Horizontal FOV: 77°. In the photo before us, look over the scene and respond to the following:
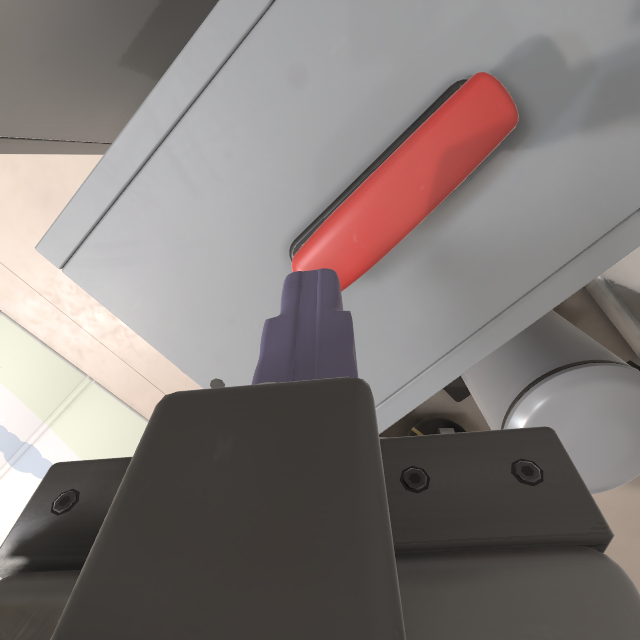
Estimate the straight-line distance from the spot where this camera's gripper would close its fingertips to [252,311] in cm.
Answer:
13.8

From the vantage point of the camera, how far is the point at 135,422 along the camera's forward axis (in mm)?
1088

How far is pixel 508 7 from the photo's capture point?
21.6 cm

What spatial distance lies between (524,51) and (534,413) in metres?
0.52

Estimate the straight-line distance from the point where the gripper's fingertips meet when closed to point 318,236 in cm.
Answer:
6.3

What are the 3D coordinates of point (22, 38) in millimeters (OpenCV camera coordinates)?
(-193, -183, 260)

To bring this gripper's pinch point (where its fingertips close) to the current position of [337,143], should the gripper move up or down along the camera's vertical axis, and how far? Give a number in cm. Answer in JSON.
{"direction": "up", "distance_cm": 10.0}

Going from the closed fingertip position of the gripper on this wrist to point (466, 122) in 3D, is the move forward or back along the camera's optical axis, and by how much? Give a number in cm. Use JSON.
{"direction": "forward", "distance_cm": 3.7}

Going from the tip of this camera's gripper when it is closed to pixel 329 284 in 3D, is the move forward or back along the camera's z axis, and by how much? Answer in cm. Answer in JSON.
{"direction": "back", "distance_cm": 2.0}

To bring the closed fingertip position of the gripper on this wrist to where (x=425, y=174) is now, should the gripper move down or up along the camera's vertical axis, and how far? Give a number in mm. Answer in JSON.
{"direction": "up", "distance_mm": 64}

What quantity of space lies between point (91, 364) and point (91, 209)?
90.1 cm

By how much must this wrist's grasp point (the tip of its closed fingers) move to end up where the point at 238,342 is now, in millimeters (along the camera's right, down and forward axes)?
(-59, 24, 140)

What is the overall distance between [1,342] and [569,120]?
1238 mm

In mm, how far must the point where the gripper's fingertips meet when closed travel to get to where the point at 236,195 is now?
134

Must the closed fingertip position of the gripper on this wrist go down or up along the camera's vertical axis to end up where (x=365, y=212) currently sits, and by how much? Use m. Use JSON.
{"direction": "up", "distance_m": 0.047}

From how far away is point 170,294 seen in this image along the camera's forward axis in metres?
0.29

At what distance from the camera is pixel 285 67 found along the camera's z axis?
0.23m

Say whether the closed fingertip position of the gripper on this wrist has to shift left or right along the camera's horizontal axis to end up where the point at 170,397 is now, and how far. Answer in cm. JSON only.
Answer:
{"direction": "left", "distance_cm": 2.0}

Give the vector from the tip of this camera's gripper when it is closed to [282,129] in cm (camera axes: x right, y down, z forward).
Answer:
(-2.1, -10.8, 8.5)

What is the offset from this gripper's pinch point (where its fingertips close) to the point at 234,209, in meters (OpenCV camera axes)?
(-0.054, -0.064, 0.104)
